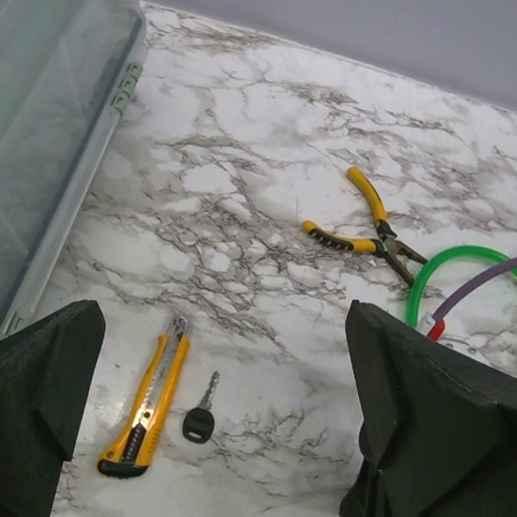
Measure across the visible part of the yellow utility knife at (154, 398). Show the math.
Actual size ≈ 13.4 cm
Opposite edges: (117, 477), (189, 329)
Apparent size = √((189 - 117)² + (477 - 329)²) = 165 px
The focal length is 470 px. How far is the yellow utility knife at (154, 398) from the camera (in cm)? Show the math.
Distance from the camera = focal length × actual size / apparent size = 470 × 13.4 / 165 = 38.2 cm
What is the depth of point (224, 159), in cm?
52.8
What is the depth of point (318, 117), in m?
0.588
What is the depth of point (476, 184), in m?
0.603
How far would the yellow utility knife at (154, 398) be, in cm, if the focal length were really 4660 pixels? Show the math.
Distance from the camera = focal length × actual size / apparent size = 4660 × 13.4 / 165 = 378.4 cm
